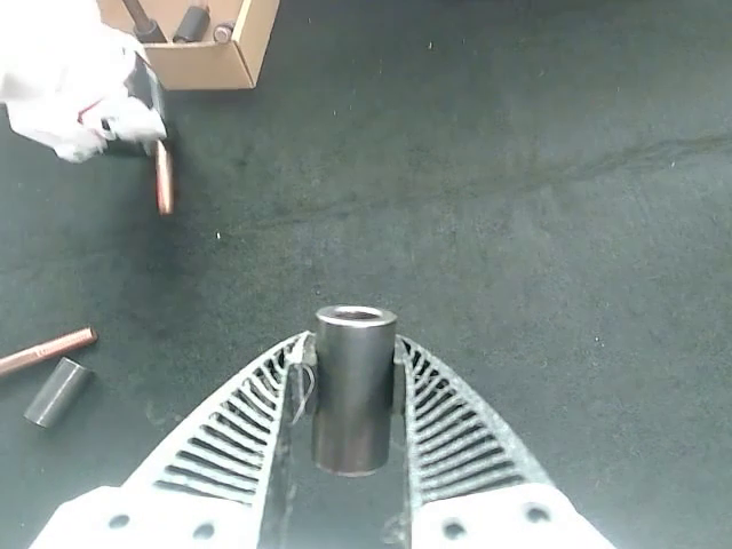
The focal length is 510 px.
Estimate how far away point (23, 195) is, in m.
0.353
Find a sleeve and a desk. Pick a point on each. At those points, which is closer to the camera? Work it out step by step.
Sleeve: pixel (352, 400), depth ≈ 12.4 cm
Desk: pixel (549, 206), depth ≈ 29.8 cm
Compare the depths: 12.4 < 29.8
Answer: sleeve
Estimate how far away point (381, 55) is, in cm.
37.5
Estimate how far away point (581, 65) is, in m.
0.347
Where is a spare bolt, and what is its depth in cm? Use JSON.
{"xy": [46, 349], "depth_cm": 28.1}
